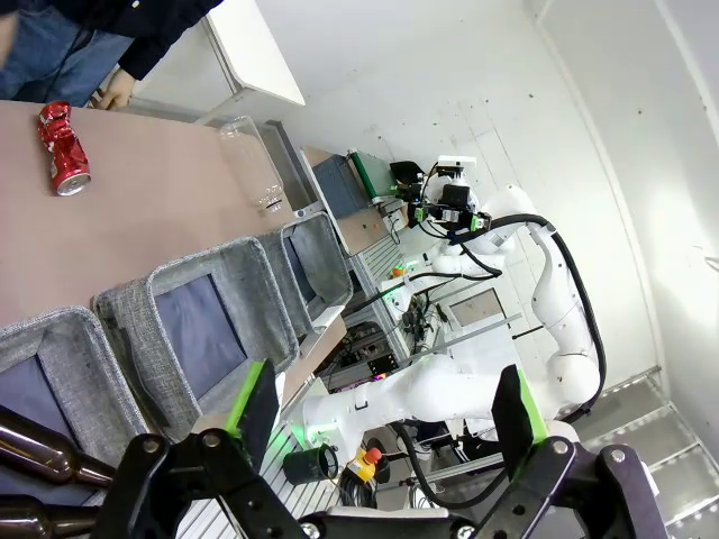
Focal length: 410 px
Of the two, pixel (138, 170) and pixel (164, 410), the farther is pixel (138, 170).
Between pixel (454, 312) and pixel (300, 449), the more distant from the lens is pixel (454, 312).
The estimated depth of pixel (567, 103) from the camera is 103.5 inches.
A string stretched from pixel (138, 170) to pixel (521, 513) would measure 29.2 inches.
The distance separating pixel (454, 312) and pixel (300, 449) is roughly 49.9 inches.
